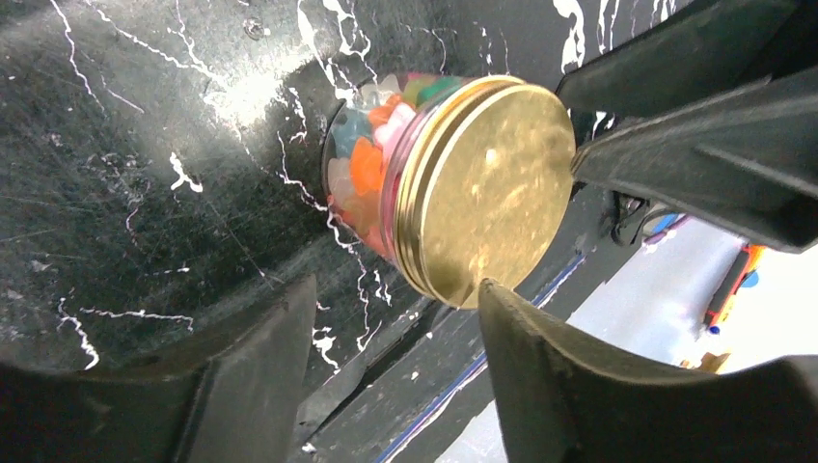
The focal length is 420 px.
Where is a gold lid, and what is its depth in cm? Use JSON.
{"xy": [484, 192], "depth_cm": 13.9}
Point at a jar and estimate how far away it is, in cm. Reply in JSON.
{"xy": [449, 149], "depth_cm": 12.2}
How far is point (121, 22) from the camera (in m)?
0.120
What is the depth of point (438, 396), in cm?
29.7
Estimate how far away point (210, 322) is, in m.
0.170
